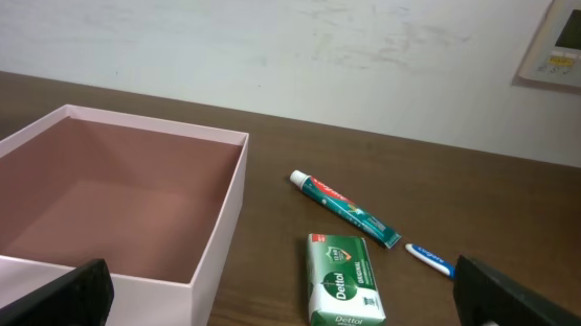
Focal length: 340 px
Prompt: Along the viewing direction, how far away is pixel column 138, row 111? I need it in cm.
Response: About 55.8 cm.

Prompt: Along the viewing direction, how far away is pixel column 25, row 167? I need it in cm.
Response: About 29.0 cm.

Prompt: Along the viewing direction, how far away is pixel column 369, row 166? I need it in cm.
Response: About 52.0 cm.

Prompt: Along the viewing direction, how far away is pixel column 407, row 16? I need it in cm.
Response: About 52.9 cm.

Prompt: Along the viewing direction, how far away is pixel column 128, row 144? I need it in cm.
Response: About 35.1 cm.

Prompt: Along the viewing direction, how far away is pixel column 277, row 102? I need it in cm.
Response: About 61.8 cm.

